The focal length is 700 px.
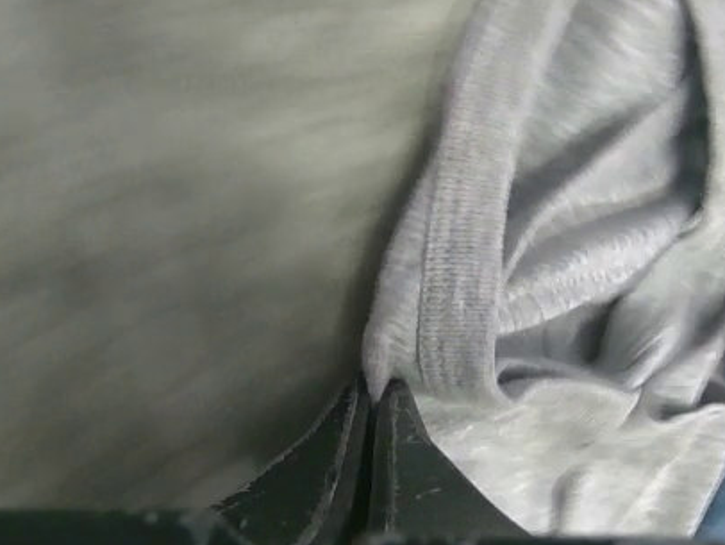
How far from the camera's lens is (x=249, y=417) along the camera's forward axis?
0.434 feet

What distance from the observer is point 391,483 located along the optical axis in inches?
3.47

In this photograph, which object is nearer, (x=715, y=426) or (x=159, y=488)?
(x=159, y=488)

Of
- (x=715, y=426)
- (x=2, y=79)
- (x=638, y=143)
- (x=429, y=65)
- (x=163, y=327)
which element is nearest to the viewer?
(x=2, y=79)

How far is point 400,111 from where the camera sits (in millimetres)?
137

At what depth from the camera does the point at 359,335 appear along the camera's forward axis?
14.5 centimetres

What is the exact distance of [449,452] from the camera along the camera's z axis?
0.538 ft

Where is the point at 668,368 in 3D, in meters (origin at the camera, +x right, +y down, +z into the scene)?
(0.093, 0.029, 0.206)

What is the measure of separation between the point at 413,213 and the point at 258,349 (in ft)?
0.134

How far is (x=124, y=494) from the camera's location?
119 millimetres

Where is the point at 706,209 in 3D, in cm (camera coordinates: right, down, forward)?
(9.8, -1.8, 19.3)

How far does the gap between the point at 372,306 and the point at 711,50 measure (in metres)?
0.112

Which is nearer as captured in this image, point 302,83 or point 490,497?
point 302,83

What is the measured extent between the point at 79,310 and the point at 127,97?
32 millimetres

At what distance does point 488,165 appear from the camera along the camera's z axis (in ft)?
0.471

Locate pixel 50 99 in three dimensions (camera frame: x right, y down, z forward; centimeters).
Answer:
(-4.2, -2.3, 9.8)

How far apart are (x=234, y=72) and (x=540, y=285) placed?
0.087 m

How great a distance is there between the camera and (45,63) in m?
0.096

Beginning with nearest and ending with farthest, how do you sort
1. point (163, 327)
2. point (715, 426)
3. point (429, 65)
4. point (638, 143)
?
point (163, 327) → point (429, 65) → point (638, 143) → point (715, 426)

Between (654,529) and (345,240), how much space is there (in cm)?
18.2

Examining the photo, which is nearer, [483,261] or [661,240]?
[483,261]

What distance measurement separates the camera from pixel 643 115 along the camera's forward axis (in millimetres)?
176

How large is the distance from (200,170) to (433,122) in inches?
2.03
